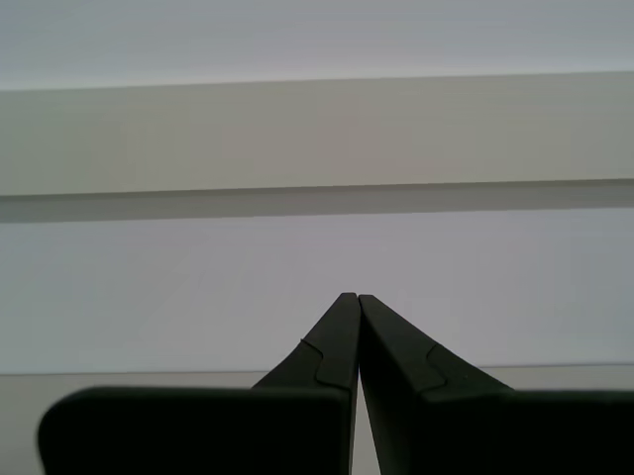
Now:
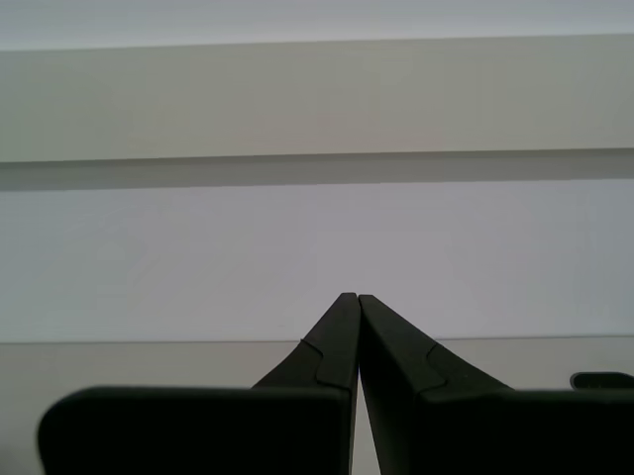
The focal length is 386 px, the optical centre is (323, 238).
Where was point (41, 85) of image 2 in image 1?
[34, 122]
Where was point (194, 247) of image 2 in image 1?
[193, 278]
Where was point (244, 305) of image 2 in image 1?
[244, 334]
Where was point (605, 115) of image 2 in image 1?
[610, 148]
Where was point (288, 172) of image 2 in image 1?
[287, 204]
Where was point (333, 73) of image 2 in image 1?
[332, 109]
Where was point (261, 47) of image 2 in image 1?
[258, 83]
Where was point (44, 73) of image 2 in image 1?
[37, 111]
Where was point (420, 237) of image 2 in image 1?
[421, 266]
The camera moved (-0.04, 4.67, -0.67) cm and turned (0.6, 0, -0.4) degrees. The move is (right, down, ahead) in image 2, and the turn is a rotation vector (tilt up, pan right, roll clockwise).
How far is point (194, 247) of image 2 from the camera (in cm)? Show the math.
Same point in image 1: (193, 278)
Lens distortion: small
Corrected for the turn = (193, 278) rotated by (-0.6, 0, 0.4) degrees = (193, 281)
Shift in y = 281 - 247 = 34 px
Pixels from centre = 281 - 238 = 43 px
Depth = (focal length * move down - pixels from centre * move ahead) / shift = (386 * 4.67 - 43 * (-0.67)) / 34 = (1802.62 - (-28.81)) / 34 = 1831.43 / 34 = 53.9 cm
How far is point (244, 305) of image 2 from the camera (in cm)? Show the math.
Same point in image 1: (244, 334)
Lens distortion: small
Corrected for the turn = (244, 334) rotated by (-0.6, 0, 0.4) degrees = (243, 338)
Shift in y = 338 - 305 = 33 px
Pixels from centre = 338 - 238 = 100 px
Depth = (focal length * move down - pixels from centre * move ahead) / shift = (386 * 4.67 - 100 * (-0.67)) / 33 = (1802.62 - (-67)) / 33 = 1869.62 / 33 = 56.7 cm
